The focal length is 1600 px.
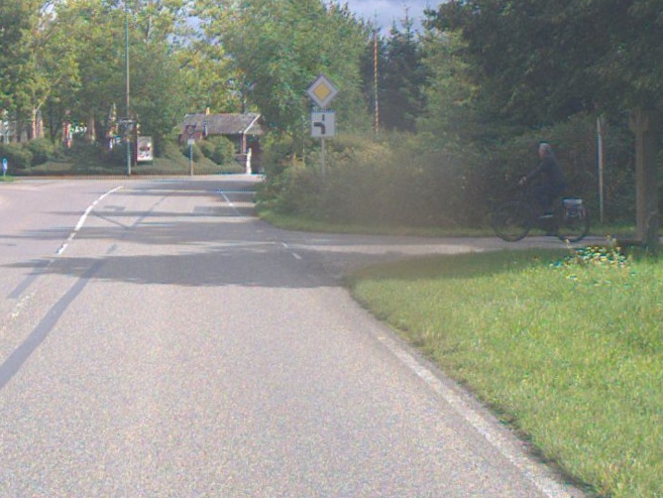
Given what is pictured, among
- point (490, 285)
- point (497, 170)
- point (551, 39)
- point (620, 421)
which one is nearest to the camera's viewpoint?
point (620, 421)

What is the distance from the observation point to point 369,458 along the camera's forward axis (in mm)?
8524

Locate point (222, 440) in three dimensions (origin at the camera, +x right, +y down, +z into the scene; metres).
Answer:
(-0.61, 1.01, 8.91)

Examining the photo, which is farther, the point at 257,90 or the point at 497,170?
the point at 257,90

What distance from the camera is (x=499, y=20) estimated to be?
23526 mm

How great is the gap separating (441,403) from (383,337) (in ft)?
12.4

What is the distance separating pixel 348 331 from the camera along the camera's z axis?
14.9m

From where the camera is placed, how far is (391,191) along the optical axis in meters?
35.7

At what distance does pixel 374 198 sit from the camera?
36620mm

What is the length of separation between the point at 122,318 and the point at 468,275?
5.40 meters

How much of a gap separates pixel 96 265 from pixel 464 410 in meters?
14.4

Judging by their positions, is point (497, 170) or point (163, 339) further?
point (497, 170)

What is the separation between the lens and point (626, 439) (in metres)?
8.68

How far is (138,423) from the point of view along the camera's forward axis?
374 inches

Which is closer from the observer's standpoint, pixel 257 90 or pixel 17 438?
pixel 17 438

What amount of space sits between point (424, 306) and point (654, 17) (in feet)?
27.2

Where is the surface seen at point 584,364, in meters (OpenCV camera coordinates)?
(1.82, 0.79, 11.84)

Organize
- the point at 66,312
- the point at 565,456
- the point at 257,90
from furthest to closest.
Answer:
the point at 257,90 → the point at 66,312 → the point at 565,456

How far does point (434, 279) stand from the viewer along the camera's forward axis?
19.4 meters

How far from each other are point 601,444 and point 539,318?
19.9 ft

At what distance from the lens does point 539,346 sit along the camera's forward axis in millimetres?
12847

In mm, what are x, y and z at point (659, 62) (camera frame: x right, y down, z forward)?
(4340, -2360, 21534)

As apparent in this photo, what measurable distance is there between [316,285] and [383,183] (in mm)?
17776
